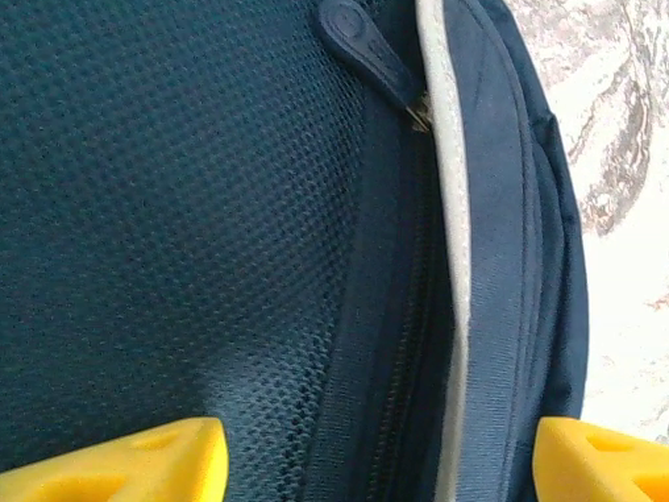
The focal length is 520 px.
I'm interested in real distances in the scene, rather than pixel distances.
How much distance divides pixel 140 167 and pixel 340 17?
0.184ft

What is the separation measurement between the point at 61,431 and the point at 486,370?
8.4 cm

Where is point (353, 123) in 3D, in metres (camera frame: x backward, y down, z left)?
(-0.114, -0.028, -0.004)

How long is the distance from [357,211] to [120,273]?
49 mm

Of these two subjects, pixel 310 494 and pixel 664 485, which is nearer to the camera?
pixel 664 485

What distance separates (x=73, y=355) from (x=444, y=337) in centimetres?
7.3

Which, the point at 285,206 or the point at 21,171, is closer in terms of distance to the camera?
the point at 21,171

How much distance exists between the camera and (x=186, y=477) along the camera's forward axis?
0.078 m

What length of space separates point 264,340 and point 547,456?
54 millimetres

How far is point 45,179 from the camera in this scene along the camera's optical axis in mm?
80

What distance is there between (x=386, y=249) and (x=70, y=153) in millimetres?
64

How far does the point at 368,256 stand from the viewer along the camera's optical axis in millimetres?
114

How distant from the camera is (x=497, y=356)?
12.0 centimetres

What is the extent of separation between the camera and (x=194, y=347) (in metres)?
0.092

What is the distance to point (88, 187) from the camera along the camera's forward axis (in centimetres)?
8.2

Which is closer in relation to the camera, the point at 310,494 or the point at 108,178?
the point at 108,178

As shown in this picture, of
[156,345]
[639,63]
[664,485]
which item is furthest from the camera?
[639,63]

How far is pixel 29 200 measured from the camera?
0.079m

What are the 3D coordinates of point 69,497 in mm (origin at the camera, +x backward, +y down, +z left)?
(-74, 34, 37)

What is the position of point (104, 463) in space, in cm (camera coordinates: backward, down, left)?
(-7.5, 3.0, 3.3)

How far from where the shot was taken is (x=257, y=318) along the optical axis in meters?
0.098

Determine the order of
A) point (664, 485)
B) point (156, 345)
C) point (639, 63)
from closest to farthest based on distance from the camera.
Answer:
point (664, 485) → point (156, 345) → point (639, 63)

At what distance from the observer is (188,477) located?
7.9 cm
